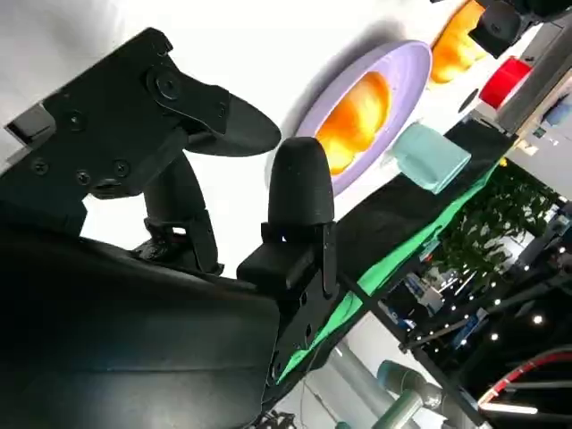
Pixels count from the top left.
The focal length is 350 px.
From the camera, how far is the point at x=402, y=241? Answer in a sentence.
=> It's about 0.975 m away.
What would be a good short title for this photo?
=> Black gripper above a tabletop with tableware
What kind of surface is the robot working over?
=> It is working over a plain, bright white tabletop.
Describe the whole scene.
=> A black robotic gripper reaches over a white table that holds a lilac plate with an orange-brown item on it, a pale teal cup and a red object. Another orange-brown item sits near a second black device at the top. Beyond the table are black and green material, leafy plants, robotic equipment and small bright lights.
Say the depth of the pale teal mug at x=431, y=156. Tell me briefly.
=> Depth: 0.513 m.
